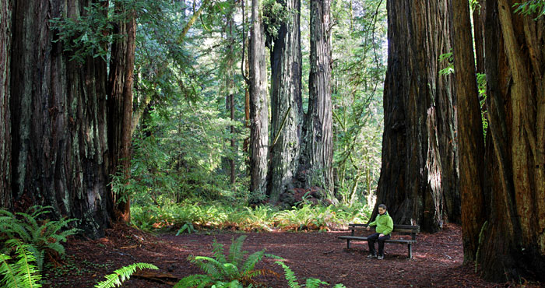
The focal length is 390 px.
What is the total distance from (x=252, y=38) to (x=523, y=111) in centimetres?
1083

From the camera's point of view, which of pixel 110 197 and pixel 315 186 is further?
pixel 315 186

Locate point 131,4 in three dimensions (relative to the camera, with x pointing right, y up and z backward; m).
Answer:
(-2.05, 2.03, -5.61)

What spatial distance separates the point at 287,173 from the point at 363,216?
9.98 ft

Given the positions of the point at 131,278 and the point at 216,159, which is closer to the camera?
the point at 131,278

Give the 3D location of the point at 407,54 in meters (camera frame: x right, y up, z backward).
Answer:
(3.19, 2.12, -9.11)

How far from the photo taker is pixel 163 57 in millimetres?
7141

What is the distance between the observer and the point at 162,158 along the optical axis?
6520 millimetres

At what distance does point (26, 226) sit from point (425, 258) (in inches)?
241

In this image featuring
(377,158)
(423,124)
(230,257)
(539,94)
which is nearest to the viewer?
(539,94)

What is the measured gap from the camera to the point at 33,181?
5.19m

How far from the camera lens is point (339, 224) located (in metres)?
11.2

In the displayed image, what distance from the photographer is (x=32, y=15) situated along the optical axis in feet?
18.0

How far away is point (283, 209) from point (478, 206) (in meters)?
8.37

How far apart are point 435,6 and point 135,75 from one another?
679cm

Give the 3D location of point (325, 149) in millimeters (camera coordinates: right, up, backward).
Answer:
(1902, -180, -13750)

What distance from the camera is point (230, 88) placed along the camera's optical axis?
15.9 m

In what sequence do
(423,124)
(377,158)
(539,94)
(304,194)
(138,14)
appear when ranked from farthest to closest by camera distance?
(377,158) → (304,194) → (423,124) → (138,14) → (539,94)

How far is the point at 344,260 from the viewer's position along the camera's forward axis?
689 centimetres

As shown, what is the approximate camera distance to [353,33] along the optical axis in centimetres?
1343

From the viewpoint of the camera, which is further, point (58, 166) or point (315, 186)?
point (315, 186)

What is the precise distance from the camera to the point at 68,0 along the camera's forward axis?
19.0 feet

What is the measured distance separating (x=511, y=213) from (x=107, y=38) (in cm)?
553
